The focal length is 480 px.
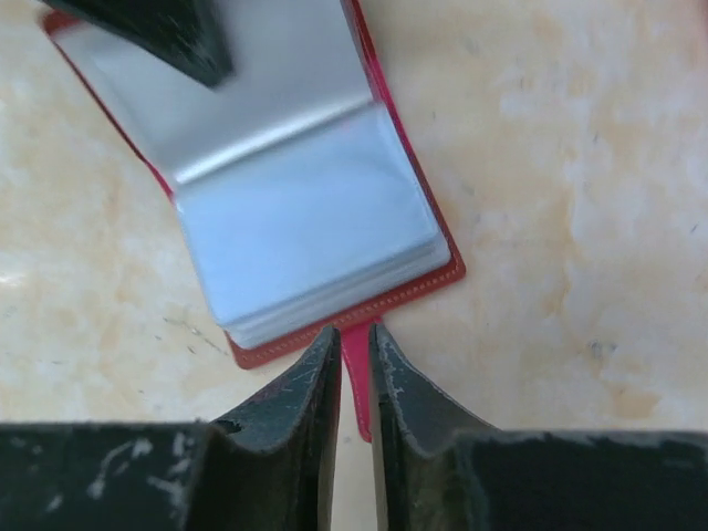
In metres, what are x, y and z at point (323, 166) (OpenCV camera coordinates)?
(-0.012, -0.039, 0.191)

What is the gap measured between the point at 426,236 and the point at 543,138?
7.0 cm

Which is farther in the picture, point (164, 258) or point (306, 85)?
point (164, 258)

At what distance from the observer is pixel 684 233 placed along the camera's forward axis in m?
0.20

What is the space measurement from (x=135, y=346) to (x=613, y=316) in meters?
0.21

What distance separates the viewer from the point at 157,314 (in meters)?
0.21

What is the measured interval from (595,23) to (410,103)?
8.6 cm

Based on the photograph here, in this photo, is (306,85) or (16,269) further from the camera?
(16,269)

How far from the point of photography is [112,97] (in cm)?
17.6

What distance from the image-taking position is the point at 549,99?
20.1 centimetres

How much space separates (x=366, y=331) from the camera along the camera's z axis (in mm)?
203

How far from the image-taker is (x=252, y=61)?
0.17 m

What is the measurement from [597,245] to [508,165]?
5.0 cm

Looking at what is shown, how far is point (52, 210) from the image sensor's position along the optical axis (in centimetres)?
21.7

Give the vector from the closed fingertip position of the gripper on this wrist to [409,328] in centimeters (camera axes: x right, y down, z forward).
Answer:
(2.3, 0.5, 5.4)

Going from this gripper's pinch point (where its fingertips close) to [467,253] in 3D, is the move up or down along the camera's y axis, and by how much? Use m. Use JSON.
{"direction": "up", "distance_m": 0.026}

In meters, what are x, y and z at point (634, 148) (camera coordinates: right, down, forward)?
(0.118, -0.049, 0.197)

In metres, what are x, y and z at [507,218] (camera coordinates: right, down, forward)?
(0.065, -0.020, 0.201)

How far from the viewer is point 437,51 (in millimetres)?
205

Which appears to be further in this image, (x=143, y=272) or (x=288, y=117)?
(x=143, y=272)

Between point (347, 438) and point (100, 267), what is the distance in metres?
0.13

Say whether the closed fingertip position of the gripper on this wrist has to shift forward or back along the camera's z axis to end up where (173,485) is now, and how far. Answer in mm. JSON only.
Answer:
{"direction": "back", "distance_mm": 118}

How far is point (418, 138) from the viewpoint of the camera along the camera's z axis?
0.20 metres

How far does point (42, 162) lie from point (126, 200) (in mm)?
43

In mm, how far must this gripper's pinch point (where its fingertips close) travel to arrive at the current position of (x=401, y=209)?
60
